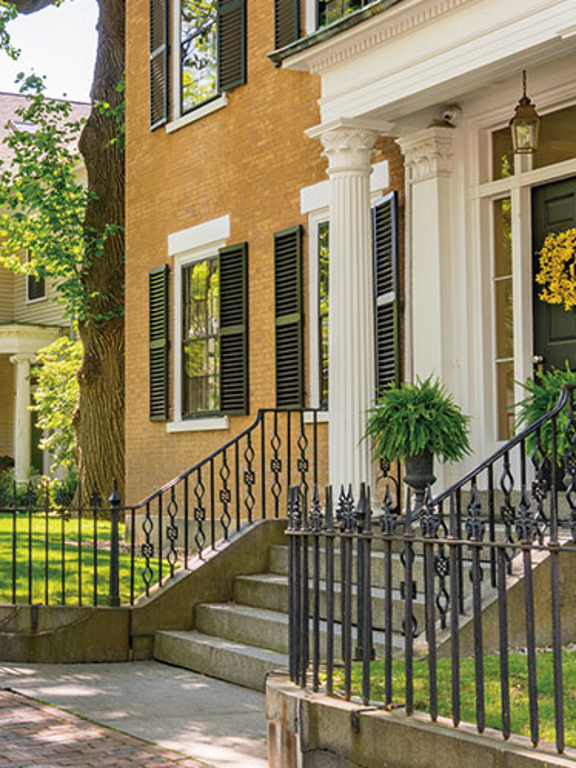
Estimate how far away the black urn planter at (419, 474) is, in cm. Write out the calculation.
Endpoints: (421, 452), (421, 493)
Physical size ≈ 31.5 cm
Size in the image = 493 − 452 = 41 px
Focal length ≈ 1430 px
Depth = focal length × physical size ÷ size in the image = 1430 × 31.5 ÷ 41 = 1098.7 cm
